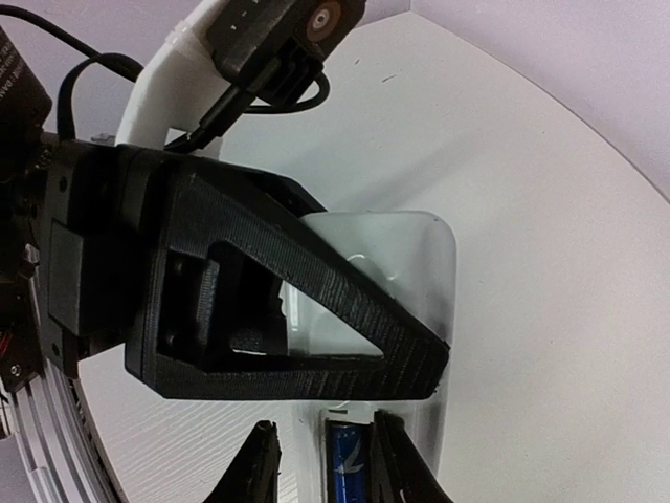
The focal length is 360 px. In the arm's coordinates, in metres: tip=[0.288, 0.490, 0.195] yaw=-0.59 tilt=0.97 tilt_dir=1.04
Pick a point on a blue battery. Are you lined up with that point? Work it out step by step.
Blue battery: pixel (348, 442)
Going straight down, the gripper lands at: (326, 435)
Offset right in the image ≈ 0.006 m
Offset up in the image ≈ -0.002 m
Image right, in the arm's axes = (cos(yaw), sin(yaw)) = (cos(-0.59), sin(-0.59)) = (0.831, -0.556)
Image up, in the arm's axes = (-sin(yaw), cos(yaw)) = (0.556, 0.831)
Move = offset right × image right + offset up × image up = 0.006 × (0.831, -0.556) + (-0.002) × (0.556, 0.831) = (0.004, -0.005) m
New position = tip + move = (0.288, 0.490) + (0.004, -0.005) = (0.292, 0.485) m
Distance to move = √(0.004² + (-0.005)²) = 0.006 m
Lined up (within 0.02 m)? 0.006 < 0.02, so yes
